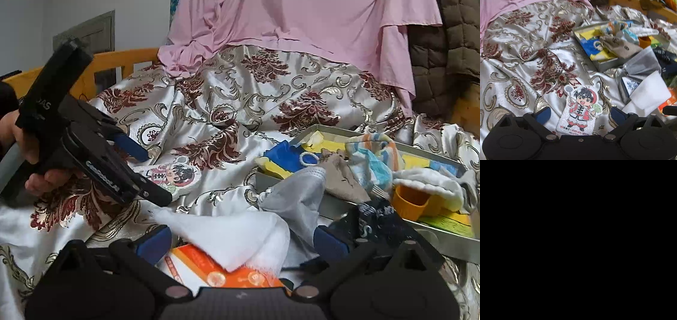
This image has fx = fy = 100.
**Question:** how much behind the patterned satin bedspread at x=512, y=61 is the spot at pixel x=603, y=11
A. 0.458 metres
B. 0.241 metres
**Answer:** B

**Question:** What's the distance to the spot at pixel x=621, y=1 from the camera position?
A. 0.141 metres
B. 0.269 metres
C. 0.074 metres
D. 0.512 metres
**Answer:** D

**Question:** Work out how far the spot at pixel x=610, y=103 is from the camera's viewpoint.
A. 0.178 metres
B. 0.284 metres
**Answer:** A

